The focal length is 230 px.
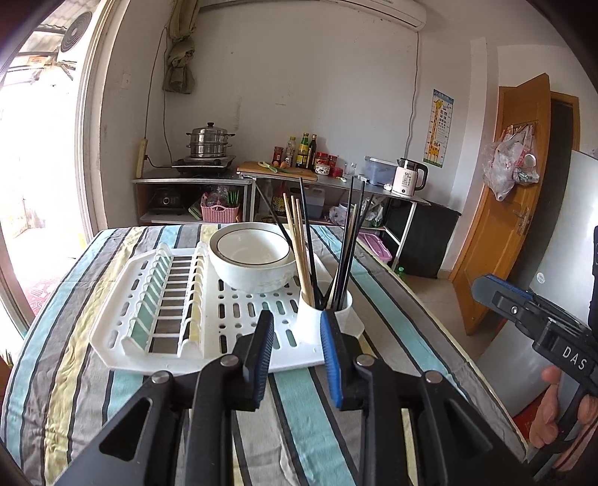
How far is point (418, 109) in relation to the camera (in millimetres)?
1376

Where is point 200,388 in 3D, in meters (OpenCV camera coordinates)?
(-0.032, 0.043, 0.062)

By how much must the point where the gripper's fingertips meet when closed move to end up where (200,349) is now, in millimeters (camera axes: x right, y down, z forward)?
(-110, 73, 105)

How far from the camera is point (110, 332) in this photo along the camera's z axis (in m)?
0.230

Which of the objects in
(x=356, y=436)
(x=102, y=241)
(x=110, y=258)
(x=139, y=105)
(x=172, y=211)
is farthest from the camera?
(x=172, y=211)

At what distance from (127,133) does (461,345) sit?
2.445 metres

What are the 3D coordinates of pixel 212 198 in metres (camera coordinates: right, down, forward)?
(-0.482, -0.342, 1.248)

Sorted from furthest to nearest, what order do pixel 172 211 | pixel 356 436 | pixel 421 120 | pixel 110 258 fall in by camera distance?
pixel 421 120 → pixel 172 211 → pixel 110 258 → pixel 356 436

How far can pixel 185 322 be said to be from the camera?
0.283 metres

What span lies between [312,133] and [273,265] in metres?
1.460

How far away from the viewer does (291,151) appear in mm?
1502

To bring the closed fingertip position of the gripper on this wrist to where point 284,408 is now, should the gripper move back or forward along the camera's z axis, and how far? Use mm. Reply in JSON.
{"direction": "forward", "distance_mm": 83}

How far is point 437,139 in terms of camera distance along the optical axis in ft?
4.923

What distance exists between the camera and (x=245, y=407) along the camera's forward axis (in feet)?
0.216

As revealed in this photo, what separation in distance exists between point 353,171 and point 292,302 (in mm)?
1373

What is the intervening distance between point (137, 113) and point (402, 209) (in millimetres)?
1881

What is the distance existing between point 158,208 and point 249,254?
1223 mm

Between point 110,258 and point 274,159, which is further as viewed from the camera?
point 274,159

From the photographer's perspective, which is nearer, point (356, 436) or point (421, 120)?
point (356, 436)

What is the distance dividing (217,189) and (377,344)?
1.219 metres

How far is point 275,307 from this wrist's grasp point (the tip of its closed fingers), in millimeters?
228

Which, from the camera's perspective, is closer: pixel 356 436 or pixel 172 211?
pixel 356 436

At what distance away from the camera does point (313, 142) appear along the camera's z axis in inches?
57.95

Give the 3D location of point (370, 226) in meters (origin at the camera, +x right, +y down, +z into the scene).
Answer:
(0.568, -0.233, 1.675)

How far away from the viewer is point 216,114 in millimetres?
1338

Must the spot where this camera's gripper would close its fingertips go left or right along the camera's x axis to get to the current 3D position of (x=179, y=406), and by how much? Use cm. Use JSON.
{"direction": "left", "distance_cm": 4.0}

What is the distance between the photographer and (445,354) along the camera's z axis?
0.297m
